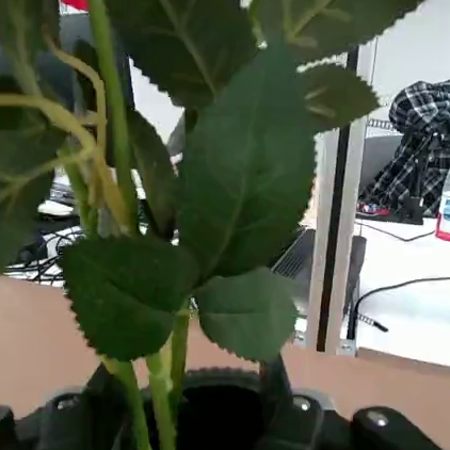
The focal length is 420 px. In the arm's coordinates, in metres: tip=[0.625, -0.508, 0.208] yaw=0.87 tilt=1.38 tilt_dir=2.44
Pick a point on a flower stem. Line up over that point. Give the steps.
Flower stem: pixel (103, 59)
Where the gripper would land: (196, 416)
Error right in the image ~ -0.018 m
Error up in the image ~ -0.033 m (as if seen from straight overhead; perspective puts the point's pixel above the landing spot)
Image right, in the arm's axes = (cos(yaw), sin(yaw)) = (cos(0.87), sin(0.87)) = (0.645, 0.764)
Image up, in the arm's axes = (-sin(yaw), cos(yaw)) = (-0.764, 0.645)
Move = error right * image right + error up * image up = -0.018 * (0.645, 0.764) + (-0.033) * (-0.764, 0.645) = (0.014, -0.035) m
Target = tip + move = (0.625, -0.508) + (0.014, -0.035) = (0.639, -0.543) m
Length of the move = sqrt(0.014**2 + (-0.035)**2) = 0.038 m
Lined up before moving (within 0.02 m)? 0.038 >= 0.02, so no
